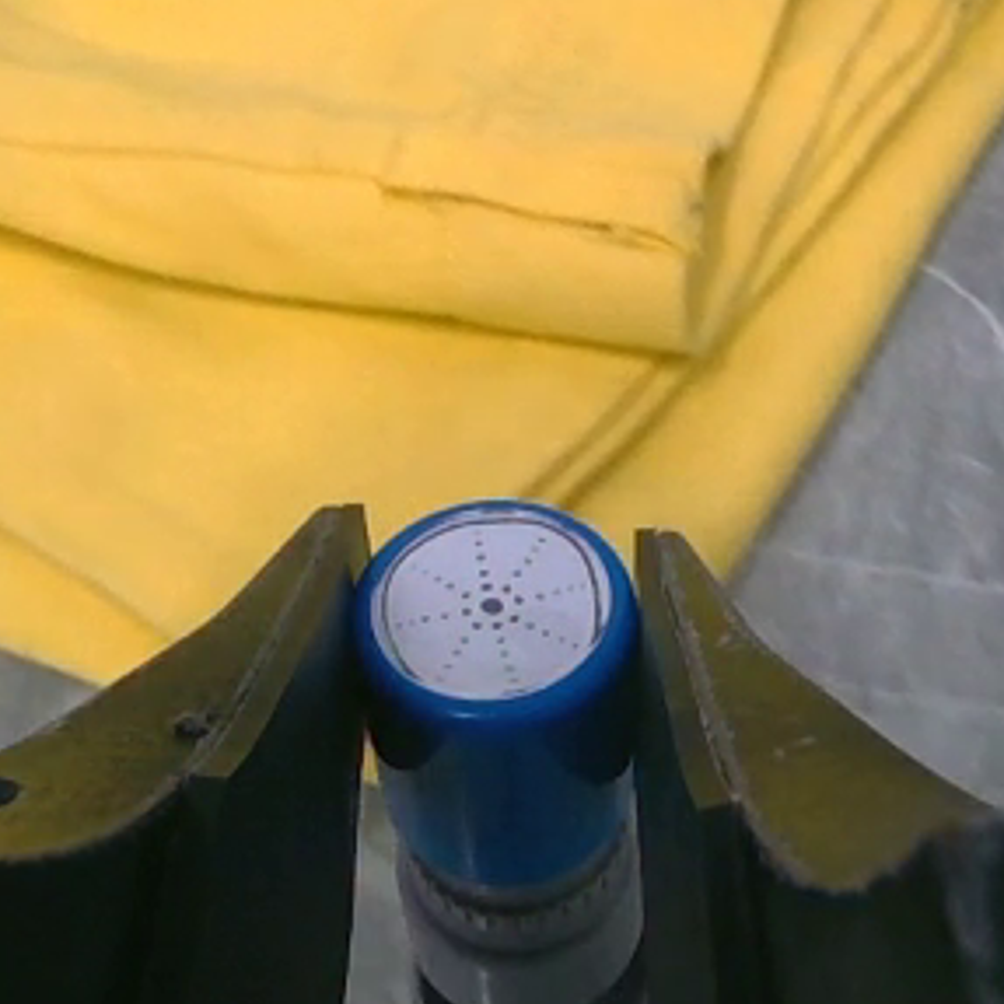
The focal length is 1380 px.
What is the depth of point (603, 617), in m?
0.112
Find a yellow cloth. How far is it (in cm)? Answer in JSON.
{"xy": [421, 54], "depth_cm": 27.1}
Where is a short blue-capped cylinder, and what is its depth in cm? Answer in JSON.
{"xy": [498, 603], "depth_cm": 11.7}
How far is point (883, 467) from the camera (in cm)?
24.4
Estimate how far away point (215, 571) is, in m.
0.202
